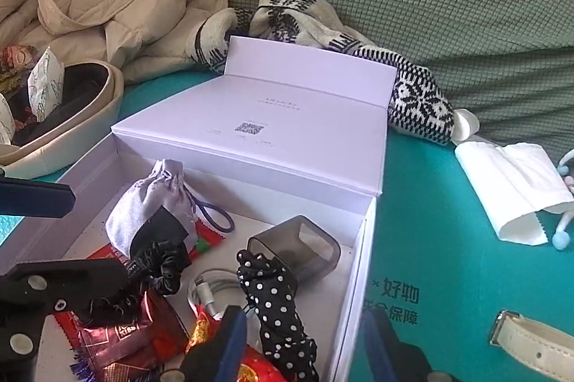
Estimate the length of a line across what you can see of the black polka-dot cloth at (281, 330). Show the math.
True span ≈ 2.4 cm
Opposite edges: (260, 338), (301, 324)
Apparent span = √((301 - 260)² + (338 - 324)²) = 43 px
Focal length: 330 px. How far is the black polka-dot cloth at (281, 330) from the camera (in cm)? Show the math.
Distance from the camera = focal length · true span / apparent span = 330 · 2.4 / 43 = 18.4 cm
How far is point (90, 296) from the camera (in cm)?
11.4
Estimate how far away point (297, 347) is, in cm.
16.8
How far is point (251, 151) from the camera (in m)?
0.233
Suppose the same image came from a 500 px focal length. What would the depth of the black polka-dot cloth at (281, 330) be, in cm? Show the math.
Distance from the camera = focal length · true span / apparent span = 500 · 2.4 / 43 = 27.9 cm
